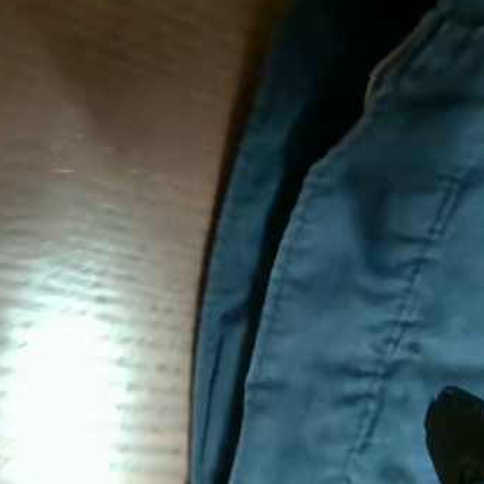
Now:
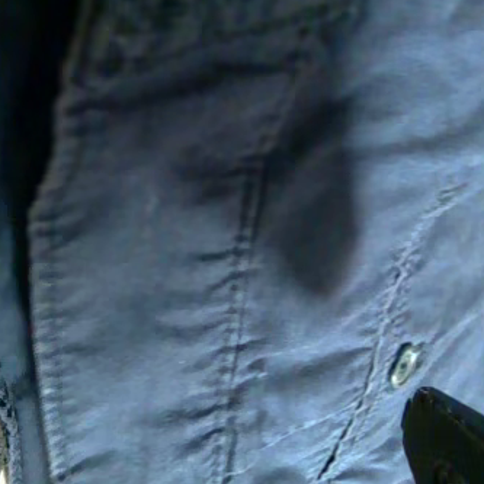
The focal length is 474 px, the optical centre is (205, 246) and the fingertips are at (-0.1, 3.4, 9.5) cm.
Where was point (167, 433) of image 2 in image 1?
[331, 382]
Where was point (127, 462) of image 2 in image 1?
[294, 397]
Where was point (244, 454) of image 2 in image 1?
[385, 425]
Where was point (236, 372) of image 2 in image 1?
[398, 345]
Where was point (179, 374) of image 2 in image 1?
[357, 330]
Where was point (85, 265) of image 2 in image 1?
[324, 218]
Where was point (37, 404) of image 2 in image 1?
[252, 322]
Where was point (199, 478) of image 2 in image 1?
[344, 434]
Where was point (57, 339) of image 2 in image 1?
[286, 270]
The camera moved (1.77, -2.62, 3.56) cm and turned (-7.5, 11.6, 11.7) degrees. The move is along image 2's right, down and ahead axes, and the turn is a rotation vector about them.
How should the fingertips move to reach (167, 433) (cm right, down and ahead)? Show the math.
In image 1: (331, 382)
Lens distortion: small
With the camera's turn undone = (331, 382) rotated by (7.5, -11.6, -11.7) degrees = (248, 297)
Parallax in y = 297 - 433 = -136 px
Pixels from centre = 297 - 246 = 51 px
Depth = (focal length * move down - pixels from centre * move ahead) / parallax = (474 * (-2.62) - 51 * 3.56) / (-136) = (-1241.88 - 181.56) / (-136) = -1423.44 / (-136) = 10.5 cm
Right of the camera = (x - centre x) * depth / focal length = (167 - 205) * 10.5 / 474 = -0.8 cm
Down from the camera = (y - centre y) * depth / focal length = (433 - 246) * 10.5 / 474 = 4.1 cm
From the fingertips = (right, down, depth) - fingertips = (-0.8, 4.1, 10.5) - (-0.1, 3.4, 9.5) = (-0.7, 0.7, 1.0) cm
Would the fingertips close on that exact spot? maybe
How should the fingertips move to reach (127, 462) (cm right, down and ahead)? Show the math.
In image 1: (294, 397)
Lens distortion: small
With the camera's turn undone = (294, 397) rotated by (7.5, -11.6, -11.7) degrees = (217, 318)
Parallax in y = 318 - 462 = -144 px
Pixels from centre = 318 - 246 = 72 px
Depth = (focal length * move down - pixels from centre * move ahead) / parallax = (474 * (-2.62) - 72 * 3.56) / (-144) = (-1241.88 - 256.32) / (-144) = -1498.2 / (-144) = 10.4 cm
Right of the camera = (x - centre x) * depth / focal length = (127 - 205) * 10.4 / 474 = -1.7 cm
Down from the camera = (y - centre y) * depth / focal length = (462 - 246) * 10.4 / 474 = 4.7 cm
From the fingertips = (right, down, depth) - fingertips = (-1.7, 4.7, 10.4) - (-0.1, 3.4, 9.5) = (-1.6, 1.3, 0.9) cm
Would the fingertips close on that exact spot? maybe
